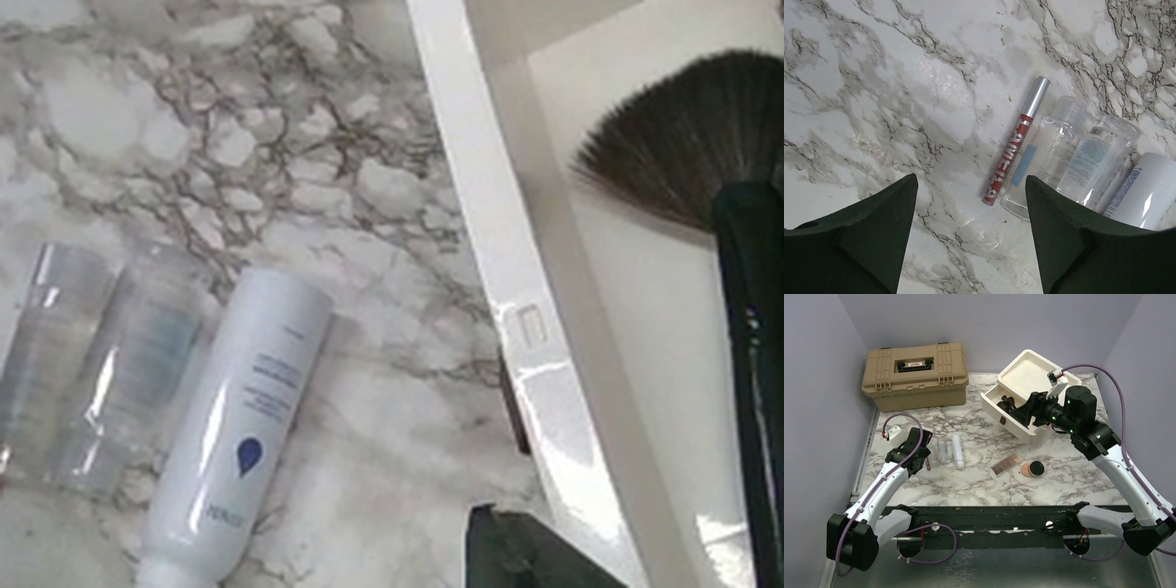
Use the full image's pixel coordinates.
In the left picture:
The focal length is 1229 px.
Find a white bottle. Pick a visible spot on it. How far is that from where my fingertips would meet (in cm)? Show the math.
Where the fingertips would meet: at (227, 541), depth: about 14.9 cm
White bottle: at (236, 436), depth: about 50.5 cm
Forward = object depth - fingertip depth = 50.5 - 14.9 = 35.6 cm
Right of the fingertips: about -1.0 cm
Down from the fingertips: about 0.3 cm
Total distance = sqrt(forward^2 + right^2 + down^2) = sqrt(35.6^2 + (-1.0)^2 + 0.3^2) = 35.6 cm
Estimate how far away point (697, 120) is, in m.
0.311
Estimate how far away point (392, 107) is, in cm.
57.4
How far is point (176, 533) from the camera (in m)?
0.500
